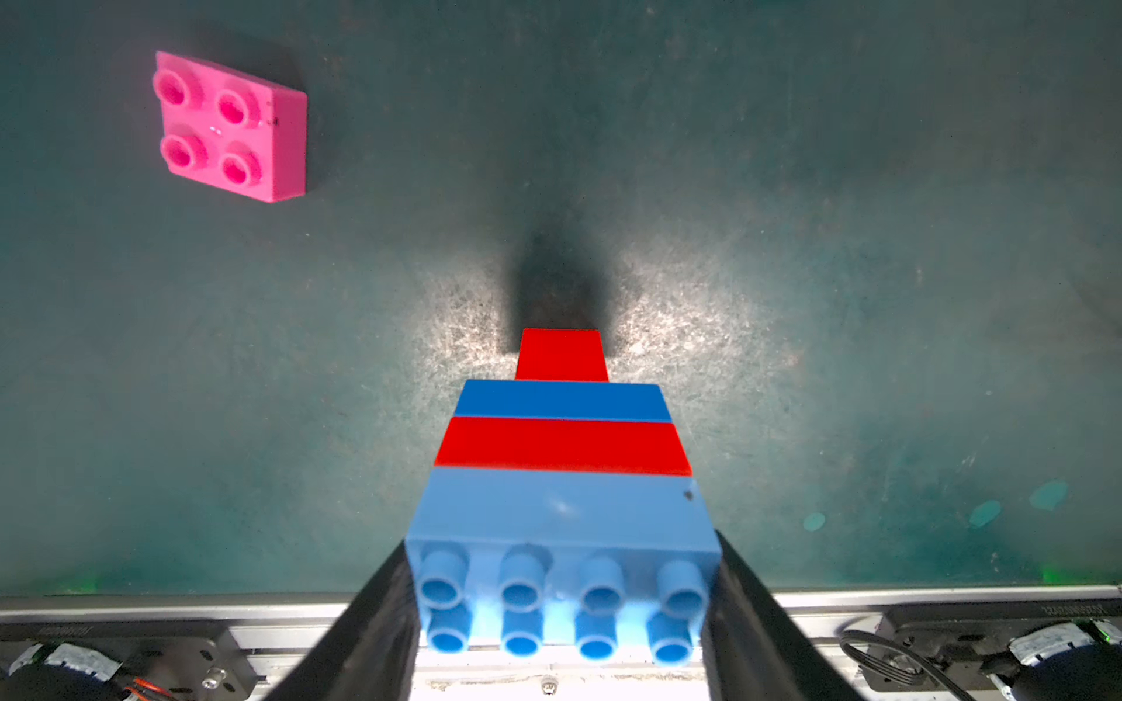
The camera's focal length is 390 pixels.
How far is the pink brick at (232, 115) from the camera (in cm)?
11.4
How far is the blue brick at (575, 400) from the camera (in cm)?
10.1
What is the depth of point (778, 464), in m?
0.184
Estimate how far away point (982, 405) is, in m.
0.169
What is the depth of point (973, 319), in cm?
15.3
